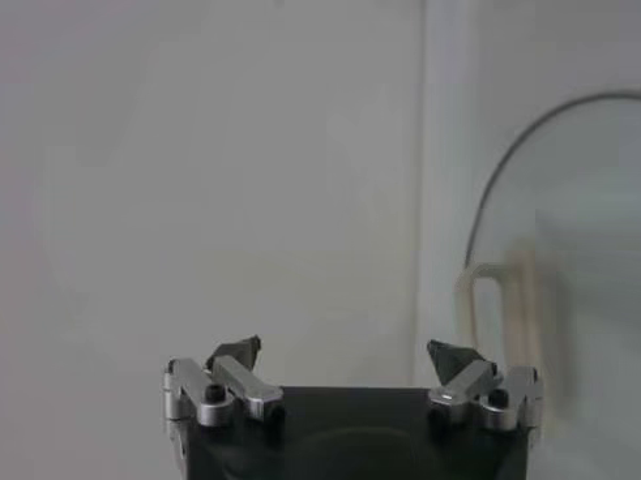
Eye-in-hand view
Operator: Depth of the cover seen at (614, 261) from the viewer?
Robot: About 22.8 cm.
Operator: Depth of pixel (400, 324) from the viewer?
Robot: About 55.8 cm.
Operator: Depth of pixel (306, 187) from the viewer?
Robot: About 54.4 cm.
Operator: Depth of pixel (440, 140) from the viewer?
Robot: About 47.9 cm.
